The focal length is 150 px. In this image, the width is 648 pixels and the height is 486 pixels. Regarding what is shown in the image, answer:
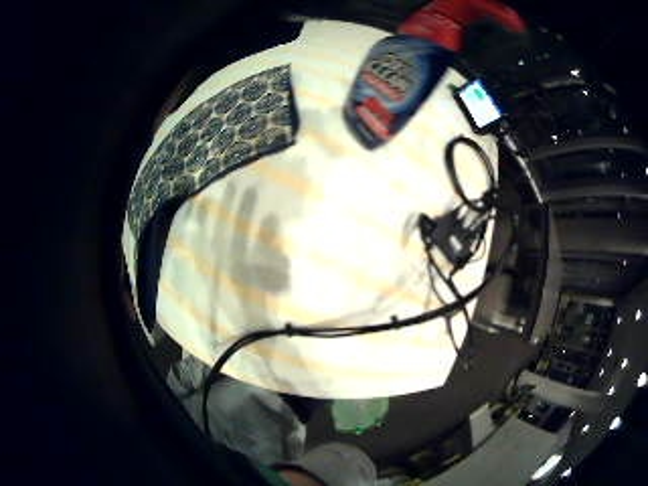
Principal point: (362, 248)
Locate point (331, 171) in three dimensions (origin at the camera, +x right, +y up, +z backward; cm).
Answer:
(-3.6, 8.9, -16.3)

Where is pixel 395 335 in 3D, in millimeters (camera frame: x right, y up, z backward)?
(45, -116, -185)

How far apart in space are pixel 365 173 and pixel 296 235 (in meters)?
0.108

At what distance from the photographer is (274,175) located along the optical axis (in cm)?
14.4

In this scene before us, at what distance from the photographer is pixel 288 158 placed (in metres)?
0.147

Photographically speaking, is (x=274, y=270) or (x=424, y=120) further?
(x=424, y=120)

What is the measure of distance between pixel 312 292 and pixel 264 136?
188mm

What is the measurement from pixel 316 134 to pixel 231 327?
0.839 feet

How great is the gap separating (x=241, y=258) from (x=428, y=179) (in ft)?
0.849

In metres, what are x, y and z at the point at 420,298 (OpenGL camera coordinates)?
(0.079, -0.069, -0.196)

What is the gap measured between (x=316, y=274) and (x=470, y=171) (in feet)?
1.053

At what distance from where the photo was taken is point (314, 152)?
0.512 ft

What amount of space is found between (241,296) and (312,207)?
12.8 cm

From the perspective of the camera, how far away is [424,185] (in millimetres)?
197

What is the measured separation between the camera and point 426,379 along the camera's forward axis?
20.2 centimetres

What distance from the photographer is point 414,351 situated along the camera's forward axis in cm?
19.3

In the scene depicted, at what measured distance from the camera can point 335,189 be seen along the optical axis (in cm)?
16.5

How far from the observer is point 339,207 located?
0.166 meters

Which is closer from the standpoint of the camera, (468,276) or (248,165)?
(248,165)

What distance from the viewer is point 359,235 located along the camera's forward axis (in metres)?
0.172

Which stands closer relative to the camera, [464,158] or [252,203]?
[252,203]
